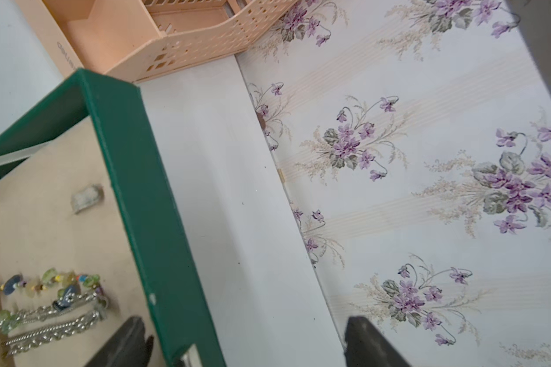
Centering the claw on the peach file organizer at pixel [132, 20] means moving it 11.4 centimeters left and 7.6 centimeters up.
The fingertips would come level with the peach file organizer at pixel [132, 20] after a forward move of 26.4 centimeters.
